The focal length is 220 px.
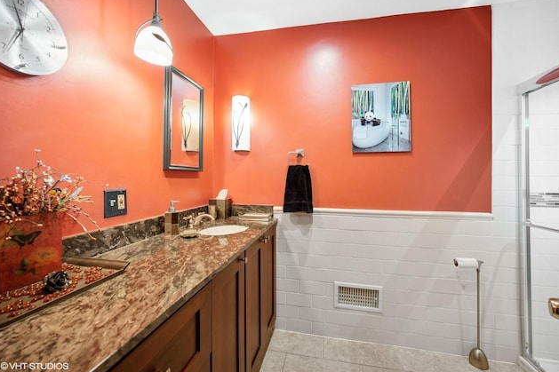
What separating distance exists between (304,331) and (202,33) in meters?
2.48

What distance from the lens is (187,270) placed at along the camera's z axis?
0.79 meters

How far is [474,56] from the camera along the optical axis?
1557 millimetres

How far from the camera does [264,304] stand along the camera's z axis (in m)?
1.49

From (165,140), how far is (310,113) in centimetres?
106

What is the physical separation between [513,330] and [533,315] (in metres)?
0.16

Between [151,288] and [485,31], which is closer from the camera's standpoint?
[151,288]

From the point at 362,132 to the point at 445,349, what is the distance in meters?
1.65

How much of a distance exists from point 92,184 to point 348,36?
1.90m

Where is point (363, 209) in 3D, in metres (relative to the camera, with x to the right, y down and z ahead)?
(0.63, 0.18, 1.70)

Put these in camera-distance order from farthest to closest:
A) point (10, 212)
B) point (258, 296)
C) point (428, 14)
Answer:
point (428, 14) > point (258, 296) > point (10, 212)

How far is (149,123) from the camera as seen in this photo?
1.25 metres

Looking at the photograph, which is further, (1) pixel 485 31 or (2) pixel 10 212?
(1) pixel 485 31

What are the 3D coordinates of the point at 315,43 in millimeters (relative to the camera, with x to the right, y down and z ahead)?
(279, -1122, 1765)

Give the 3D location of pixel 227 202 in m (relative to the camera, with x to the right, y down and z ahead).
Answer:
(-0.42, 0.14, 1.82)

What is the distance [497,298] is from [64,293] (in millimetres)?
2302

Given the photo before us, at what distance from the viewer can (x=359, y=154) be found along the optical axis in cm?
170

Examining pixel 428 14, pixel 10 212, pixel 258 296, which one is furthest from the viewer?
pixel 428 14

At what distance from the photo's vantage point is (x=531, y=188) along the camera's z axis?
1.47 m

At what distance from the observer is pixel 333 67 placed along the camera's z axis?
68.3 inches

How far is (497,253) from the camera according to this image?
5.02 feet

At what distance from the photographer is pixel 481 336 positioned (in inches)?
61.1

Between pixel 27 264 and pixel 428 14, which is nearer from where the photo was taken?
pixel 27 264
